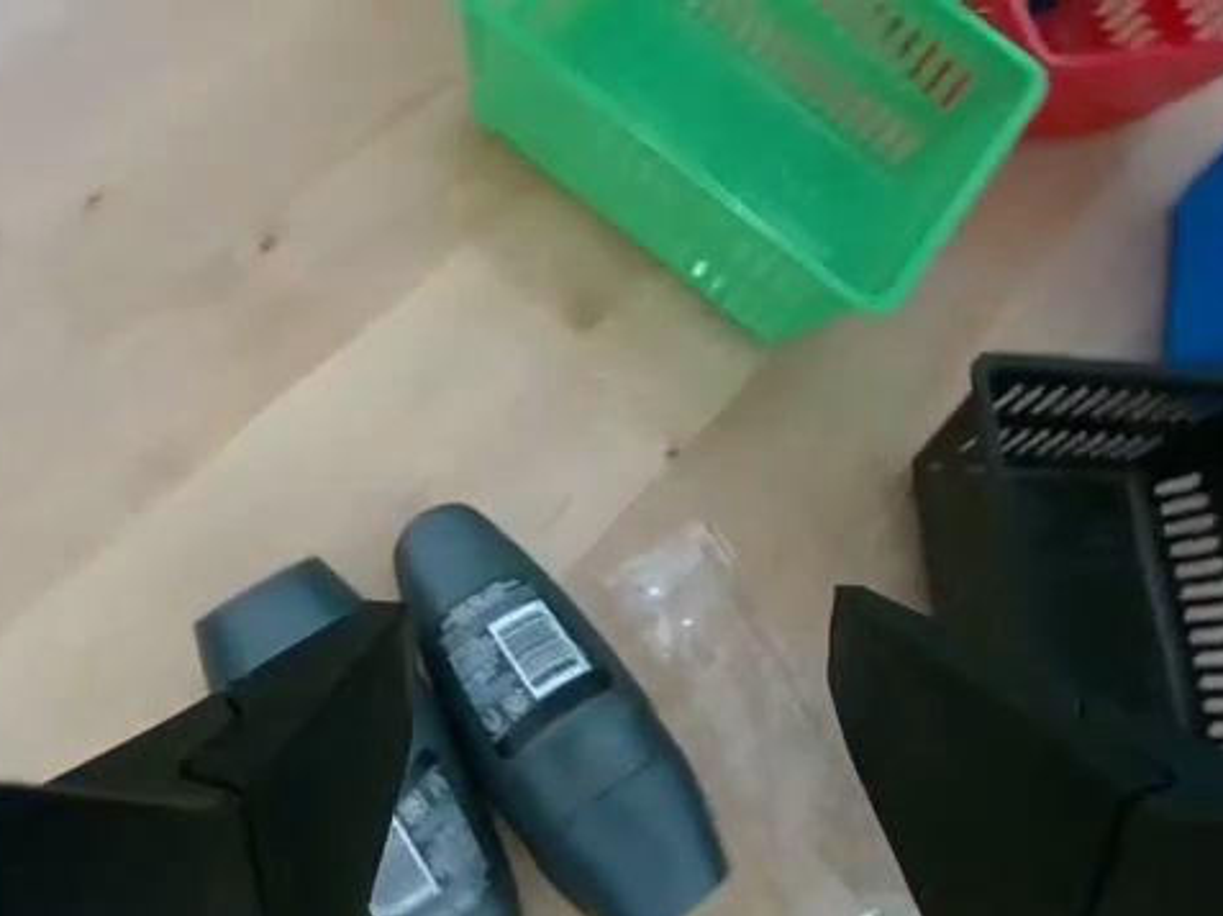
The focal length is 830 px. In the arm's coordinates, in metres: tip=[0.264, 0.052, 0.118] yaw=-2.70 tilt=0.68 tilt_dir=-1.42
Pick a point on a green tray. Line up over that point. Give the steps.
Green tray: at (783, 132)
Going straight down, the gripper lands at: (491, 668)
Error right in the picture: about 0.107 m
Error up in the picture: about 0.194 m
Picture right, in the arm's axes = (cos(yaw), sin(yaw)) = (cos(-2.70), sin(-2.70)) = (-0.904, -0.427)
Picture up, in the arm's axes = (-sin(yaw), cos(yaw)) = (0.427, -0.904)
Move = error right * picture right + error up * picture up = 0.107 * (-0.904, -0.427) + 0.194 * (0.427, -0.904) = (-0.014, -0.221) m
Target = tip + move = (0.264, 0.052) + (-0.014, -0.221) = (0.250, -0.169) m
Length of the move = sqrt((-0.014)^2 + (-0.221)^2) = 0.221 m
Lined up before the move (within 0.02 m)? 0.221 >= 0.02, so no
